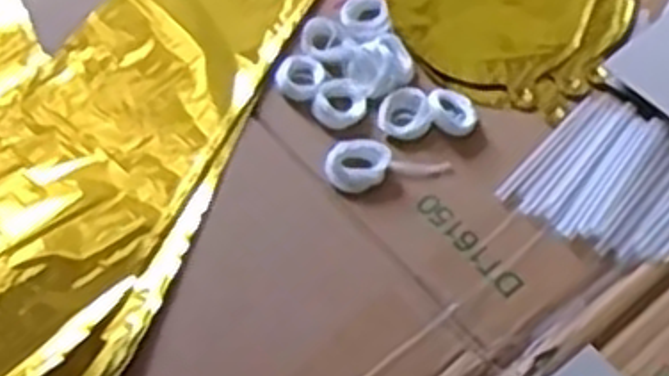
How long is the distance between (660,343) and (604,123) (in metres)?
0.12

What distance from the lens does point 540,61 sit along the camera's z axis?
2.039ft

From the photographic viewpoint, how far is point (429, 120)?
0.59m

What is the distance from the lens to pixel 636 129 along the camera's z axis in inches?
23.66

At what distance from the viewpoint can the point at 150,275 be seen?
53.0cm

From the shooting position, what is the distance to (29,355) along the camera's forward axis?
505 millimetres

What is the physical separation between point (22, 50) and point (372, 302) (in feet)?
0.78

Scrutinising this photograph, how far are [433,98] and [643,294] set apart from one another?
142 millimetres

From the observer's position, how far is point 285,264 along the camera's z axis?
0.54 metres

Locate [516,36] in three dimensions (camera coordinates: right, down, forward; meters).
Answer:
(0.098, -0.082, 0.627)

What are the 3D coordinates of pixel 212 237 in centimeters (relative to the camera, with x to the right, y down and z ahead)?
(-5.9, 2.4, 54.7)

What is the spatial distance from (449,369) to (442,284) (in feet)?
0.14

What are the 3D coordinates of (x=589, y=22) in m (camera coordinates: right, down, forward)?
(0.140, -0.091, 0.639)

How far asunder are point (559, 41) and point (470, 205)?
11.8 centimetres

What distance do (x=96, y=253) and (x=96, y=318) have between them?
0.115 feet

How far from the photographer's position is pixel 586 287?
0.55 metres

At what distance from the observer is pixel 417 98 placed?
0.59 m

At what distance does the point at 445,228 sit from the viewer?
0.56 metres

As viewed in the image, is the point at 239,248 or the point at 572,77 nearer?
the point at 239,248

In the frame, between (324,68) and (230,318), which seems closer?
(230,318)

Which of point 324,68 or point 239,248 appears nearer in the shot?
point 239,248
